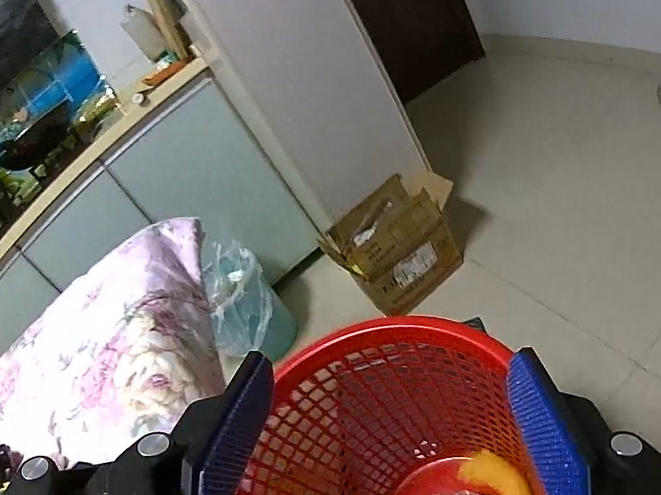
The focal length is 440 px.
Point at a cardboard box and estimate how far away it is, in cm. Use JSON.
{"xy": [396, 243], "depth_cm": 105.3}
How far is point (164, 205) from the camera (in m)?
1.11
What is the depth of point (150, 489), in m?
0.06
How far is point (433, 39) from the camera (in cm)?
202.1
